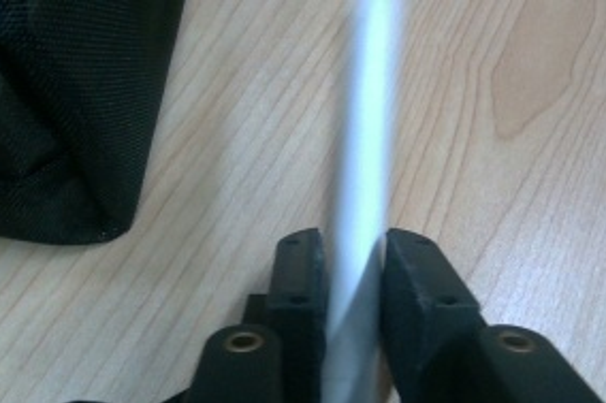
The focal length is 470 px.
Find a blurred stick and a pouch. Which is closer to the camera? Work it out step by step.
Blurred stick: at (361, 201), depth ≈ 10.3 cm
Pouch: at (7, 105), depth ≈ 7.4 cm
Compare the depths: 7.4 < 10.3
Closer to the camera: pouch
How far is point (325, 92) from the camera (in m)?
0.137
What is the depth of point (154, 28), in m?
0.113
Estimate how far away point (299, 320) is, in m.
0.076
